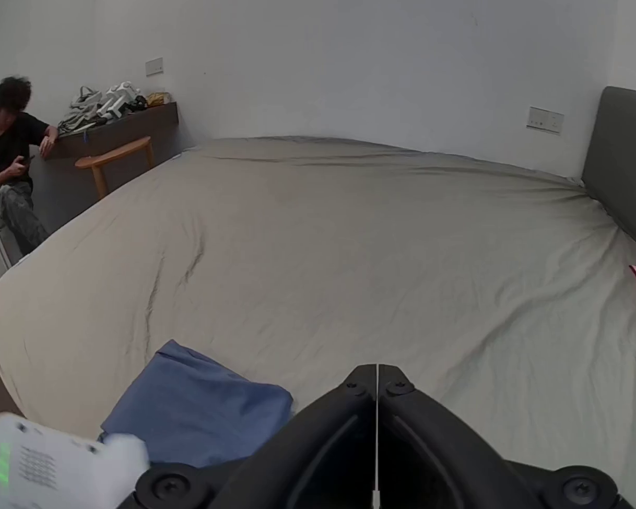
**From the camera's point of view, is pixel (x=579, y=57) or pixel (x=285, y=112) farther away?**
Pixel (x=285, y=112).

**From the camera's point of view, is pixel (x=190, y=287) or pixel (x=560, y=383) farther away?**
Pixel (x=190, y=287).

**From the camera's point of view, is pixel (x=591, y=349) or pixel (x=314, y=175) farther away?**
Pixel (x=314, y=175).

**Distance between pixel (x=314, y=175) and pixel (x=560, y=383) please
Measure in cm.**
93.8 centimetres.

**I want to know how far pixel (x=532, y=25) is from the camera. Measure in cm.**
75.7 centimetres.

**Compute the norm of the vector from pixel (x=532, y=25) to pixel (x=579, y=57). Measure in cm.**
26.1 centimetres.

